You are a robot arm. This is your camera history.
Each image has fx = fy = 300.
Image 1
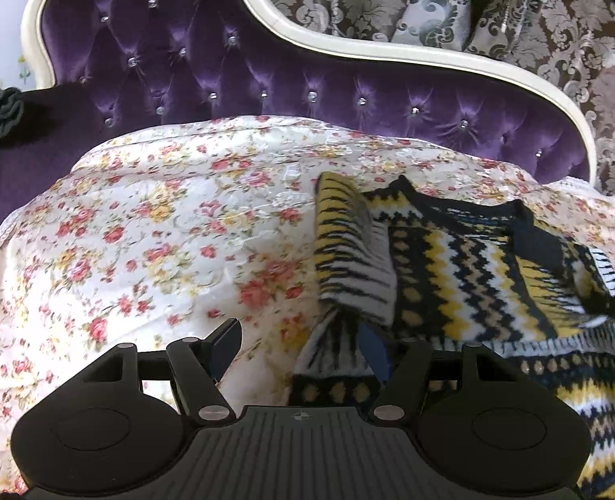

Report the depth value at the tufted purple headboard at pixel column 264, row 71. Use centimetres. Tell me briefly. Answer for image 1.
Around 46.8 cm.
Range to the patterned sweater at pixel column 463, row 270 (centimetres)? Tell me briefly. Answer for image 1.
Roughly 21.9 cm.
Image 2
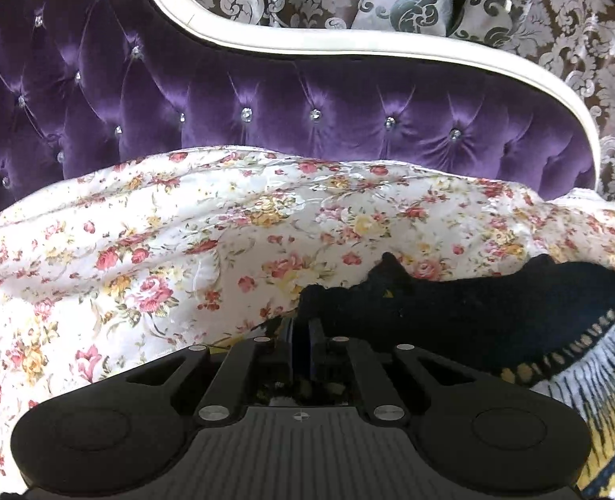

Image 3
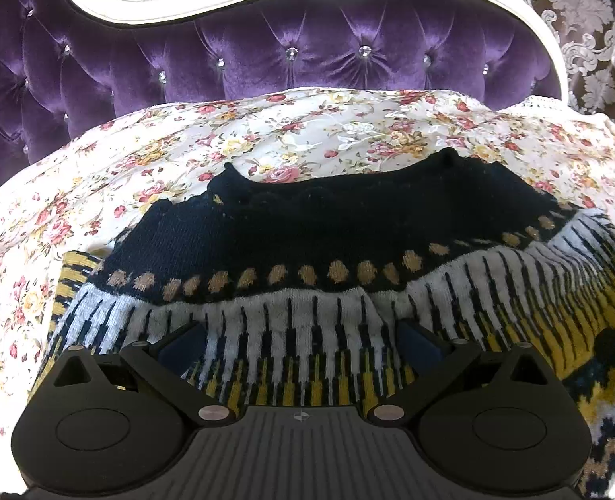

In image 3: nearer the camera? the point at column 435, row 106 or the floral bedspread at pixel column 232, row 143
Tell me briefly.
It's the floral bedspread at pixel column 232, row 143.
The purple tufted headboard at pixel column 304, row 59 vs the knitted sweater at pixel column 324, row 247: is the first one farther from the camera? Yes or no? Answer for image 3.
Yes
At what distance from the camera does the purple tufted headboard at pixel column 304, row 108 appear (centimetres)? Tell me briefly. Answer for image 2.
That's 35.0 cm.
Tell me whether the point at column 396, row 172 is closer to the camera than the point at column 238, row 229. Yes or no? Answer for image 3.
No
